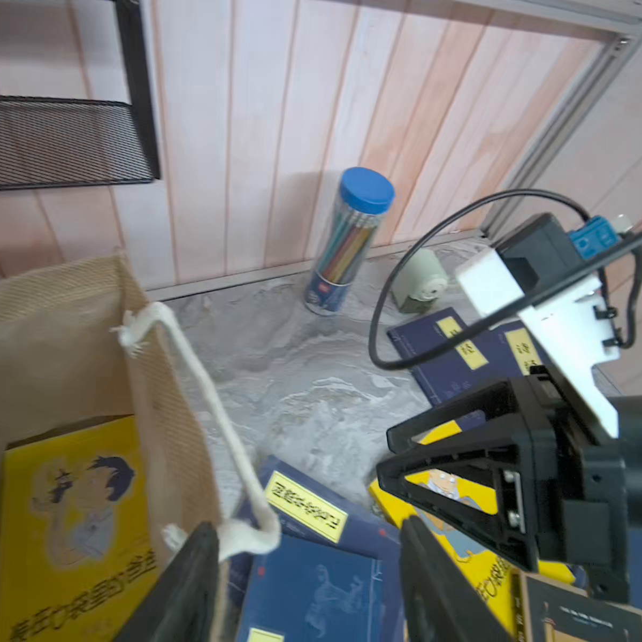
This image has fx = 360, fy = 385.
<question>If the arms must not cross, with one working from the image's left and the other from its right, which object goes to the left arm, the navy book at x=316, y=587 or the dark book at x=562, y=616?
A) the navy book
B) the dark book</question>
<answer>A</answer>
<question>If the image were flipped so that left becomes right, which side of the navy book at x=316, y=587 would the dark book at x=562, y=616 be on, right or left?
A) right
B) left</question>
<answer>B</answer>
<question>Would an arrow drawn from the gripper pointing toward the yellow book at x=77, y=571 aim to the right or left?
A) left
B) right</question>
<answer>A</answer>
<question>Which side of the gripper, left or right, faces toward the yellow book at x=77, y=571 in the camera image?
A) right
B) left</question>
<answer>B</answer>
